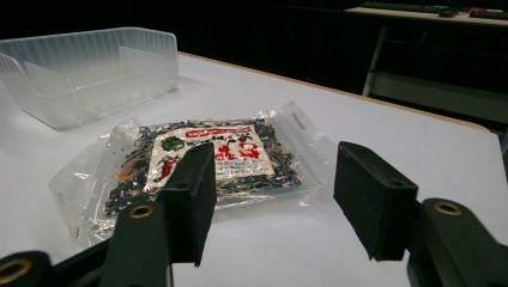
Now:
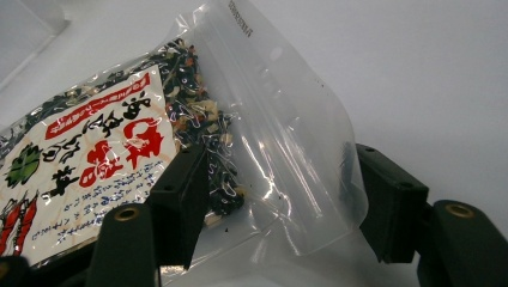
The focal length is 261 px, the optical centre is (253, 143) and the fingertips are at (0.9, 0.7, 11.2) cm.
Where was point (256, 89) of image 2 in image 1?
[305, 150]
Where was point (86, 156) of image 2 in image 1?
[217, 149]
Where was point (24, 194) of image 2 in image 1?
[176, 155]
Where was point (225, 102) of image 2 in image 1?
[289, 150]
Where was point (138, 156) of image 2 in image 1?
[247, 156]
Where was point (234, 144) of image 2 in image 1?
[296, 164]
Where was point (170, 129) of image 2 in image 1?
[264, 151]
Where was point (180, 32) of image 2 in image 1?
[260, 117]
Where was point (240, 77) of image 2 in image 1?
[296, 143]
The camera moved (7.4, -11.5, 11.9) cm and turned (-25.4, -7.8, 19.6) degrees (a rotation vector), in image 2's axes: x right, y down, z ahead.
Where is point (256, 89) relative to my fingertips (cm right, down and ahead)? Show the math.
In image 1: (305, 150)
Lens distortion: small
With the camera's turn undone = (305, 150) rotated by (25.4, 7.8, -19.6) degrees = (329, -1)
Shift in y = -1 - 89 = -90 px
Pixels from centre = -1 - 143 = -144 px
Depth = (focal length * move down - pixels from centre * move ahead) / shift = (261 * (-11.5) - (-144) * 11.9) / (-90) = (-3001.5 - (-1713.6)) / (-90) = -1287.9 / (-90) = 14.3 cm
Right of the camera = (x - centre x) * depth / focal length = (256 - 253) * 14.3 / 261 = 0.2 cm
Down from the camera = (y - centre y) * depth / focal length = (89 - 143) * 14.3 / 261 = -3.0 cm
From the fingertips = (right, down, depth) - fingertips = (0.2, -3.0, 14.3) - (0.9, 0.7, 11.2) = (-0.7, -3.7, 3.1) cm
Between the fingers? no
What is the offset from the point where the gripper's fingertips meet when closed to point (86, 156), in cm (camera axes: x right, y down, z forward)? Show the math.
In image 1: (217, 149)
Lens distortion: small
With the camera's turn undone = (217, 149) rotated by (25.4, 7.8, -19.6) degrees = (235, 36)
Shift in x = 235 - 86 = 149 px
Pixels from centre = 235 - 253 = -18 px
Depth = (focal length * move right - pixels from centre * move ahead) / shift = (261 * 7.4 - (-18) * 11.9) / 149 = (1931.4 - (-214.2)) / 149 = 2145.6 / 149 = 14.4 cm
Right of the camera = (x - centre x) * depth / focal length = (86 - 253) * 14.4 / 261 = -9.2 cm
Down from the camera = (y - centre y) * depth / focal length = (156 - 143) * 14.4 / 261 = 0.7 cm
From the fingertips = (right, down, depth) - fingertips = (-9.2, 0.7, 14.4) - (0.9, 0.7, 11.2) = (-10.1, 0.0, 3.2) cm
Between the fingers? no
